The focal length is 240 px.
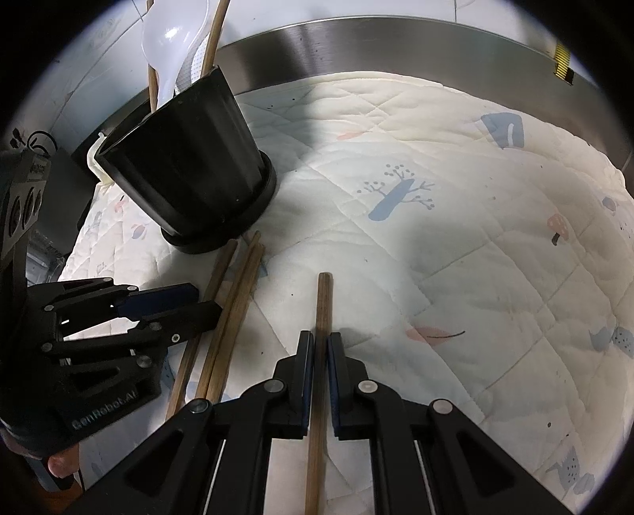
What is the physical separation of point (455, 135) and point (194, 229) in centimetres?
22.8

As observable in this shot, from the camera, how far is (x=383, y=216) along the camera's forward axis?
15.2 cm

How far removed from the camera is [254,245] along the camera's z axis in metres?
0.161

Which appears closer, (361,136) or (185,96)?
(185,96)

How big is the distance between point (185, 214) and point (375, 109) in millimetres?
184

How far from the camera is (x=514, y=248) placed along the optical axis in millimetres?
122

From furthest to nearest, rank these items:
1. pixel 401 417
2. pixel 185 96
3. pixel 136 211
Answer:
1. pixel 136 211
2. pixel 185 96
3. pixel 401 417

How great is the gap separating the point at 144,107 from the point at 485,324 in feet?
0.952

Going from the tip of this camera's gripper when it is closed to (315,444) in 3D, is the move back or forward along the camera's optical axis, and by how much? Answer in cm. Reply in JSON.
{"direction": "back", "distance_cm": 2.6}

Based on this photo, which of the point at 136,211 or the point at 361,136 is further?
the point at 136,211

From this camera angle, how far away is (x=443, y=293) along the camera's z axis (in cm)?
12.3

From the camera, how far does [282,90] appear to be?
0.195 meters

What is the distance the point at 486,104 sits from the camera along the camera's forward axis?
14.1 cm

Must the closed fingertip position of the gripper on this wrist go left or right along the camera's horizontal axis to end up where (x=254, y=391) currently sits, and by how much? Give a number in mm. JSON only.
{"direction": "left", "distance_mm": 23}

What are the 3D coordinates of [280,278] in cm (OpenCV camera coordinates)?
(-2.3, 0.3, 15.0)

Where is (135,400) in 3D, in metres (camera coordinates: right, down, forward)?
(-0.068, 0.047, 0.061)

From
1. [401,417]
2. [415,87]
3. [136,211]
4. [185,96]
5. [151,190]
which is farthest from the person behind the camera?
[136,211]

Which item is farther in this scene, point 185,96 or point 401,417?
point 185,96

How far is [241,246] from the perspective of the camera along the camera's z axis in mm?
164

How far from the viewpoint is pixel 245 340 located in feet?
0.446

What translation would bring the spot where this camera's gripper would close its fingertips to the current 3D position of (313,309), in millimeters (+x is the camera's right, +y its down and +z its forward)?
(-4, -16, 7)

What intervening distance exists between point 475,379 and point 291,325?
0.107m

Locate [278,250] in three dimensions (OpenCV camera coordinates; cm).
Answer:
(-2.7, -1.5, 15.9)

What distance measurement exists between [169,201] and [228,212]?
0.044 meters

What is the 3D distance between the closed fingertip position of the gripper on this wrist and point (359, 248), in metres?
0.060

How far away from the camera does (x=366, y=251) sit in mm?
145

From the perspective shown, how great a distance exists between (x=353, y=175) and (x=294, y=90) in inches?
4.78
